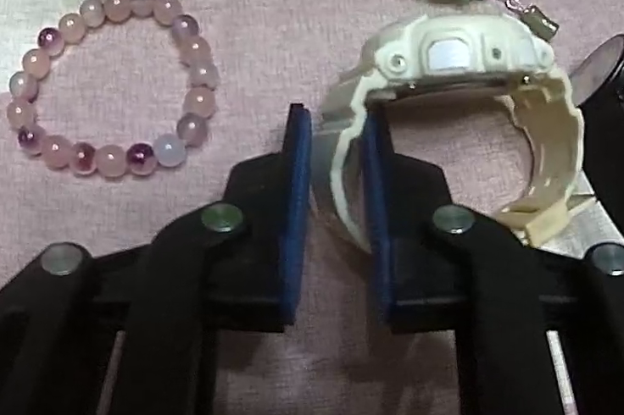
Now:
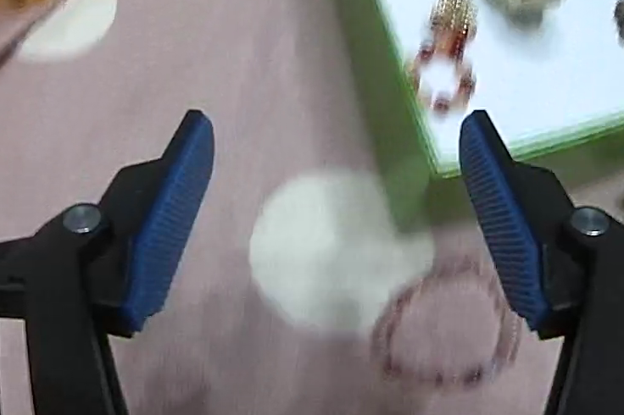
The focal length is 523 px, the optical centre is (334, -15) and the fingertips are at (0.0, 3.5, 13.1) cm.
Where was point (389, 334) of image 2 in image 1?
[33, 95]
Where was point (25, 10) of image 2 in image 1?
out of view
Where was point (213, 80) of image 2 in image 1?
out of view
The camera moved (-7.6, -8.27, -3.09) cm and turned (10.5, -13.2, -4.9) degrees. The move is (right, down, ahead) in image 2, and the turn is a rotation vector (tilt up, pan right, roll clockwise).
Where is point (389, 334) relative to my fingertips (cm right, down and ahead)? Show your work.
Same point in image 1: (33, 95)
Lens distortion: too large to triangulate
Estimated depth ~ 16.2 cm
Right of the camera ~ 2.1 cm
Down from the camera ~ 13.0 cm
Offset = (right, down, depth) - fingertips = (2.1, 13.0, 16.2) - (0.0, 3.5, 13.1) = (2.1, 9.5, 3.1) cm
Is that point where the fingertips would close? no
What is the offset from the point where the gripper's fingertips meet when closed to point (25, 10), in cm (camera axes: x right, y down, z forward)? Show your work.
Same point in image 1: out of view, so can't triangulate
Estimated depth ~ 25.2 cm
Right of the camera ~ -17.1 cm
Down from the camera ~ 1.4 cm
Offset = (right, down, depth) - fingertips = (-17.1, 1.4, 25.2) - (0.0, 3.5, 13.1) = (-17.1, -2.1, 12.1) cm
Is that point where the fingertips would close? no
